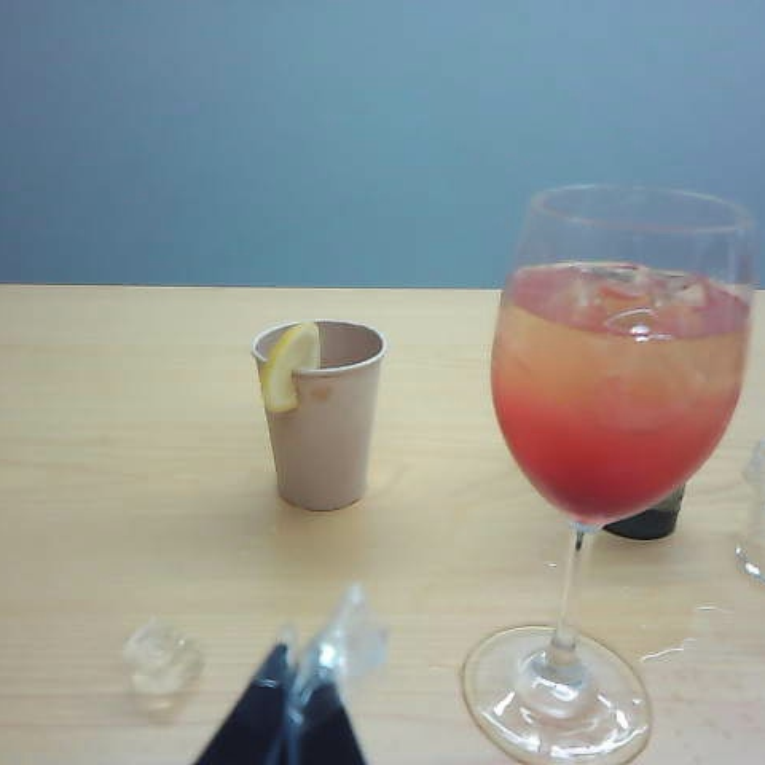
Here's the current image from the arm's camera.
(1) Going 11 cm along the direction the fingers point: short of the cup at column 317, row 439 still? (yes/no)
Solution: Yes
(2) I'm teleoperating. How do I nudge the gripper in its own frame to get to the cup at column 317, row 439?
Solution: Left 1.9 cm / down 13.6 cm / forward 26.3 cm
